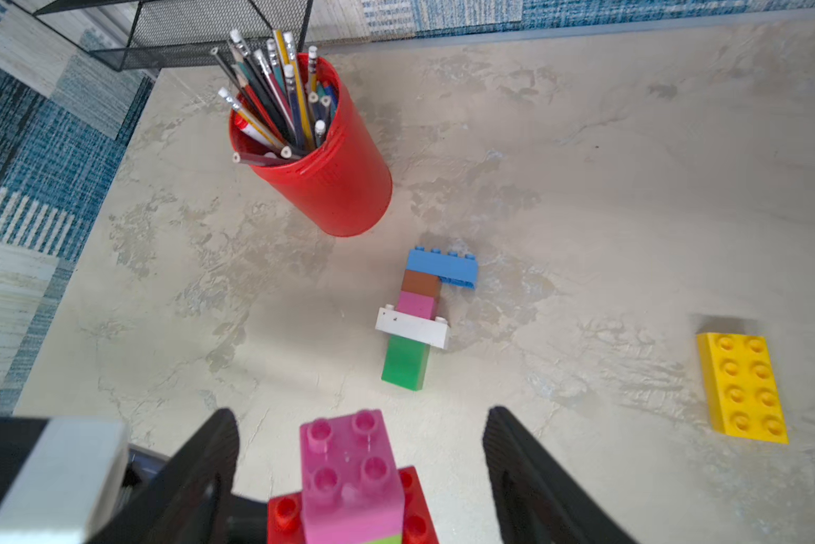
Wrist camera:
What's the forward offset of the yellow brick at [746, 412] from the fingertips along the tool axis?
About 107 millimeters along the axis.
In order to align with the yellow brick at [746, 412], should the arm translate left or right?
Right, that's it.
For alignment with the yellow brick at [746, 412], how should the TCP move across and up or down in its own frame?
It's 266 millimeters to the right and 127 millimeters down.
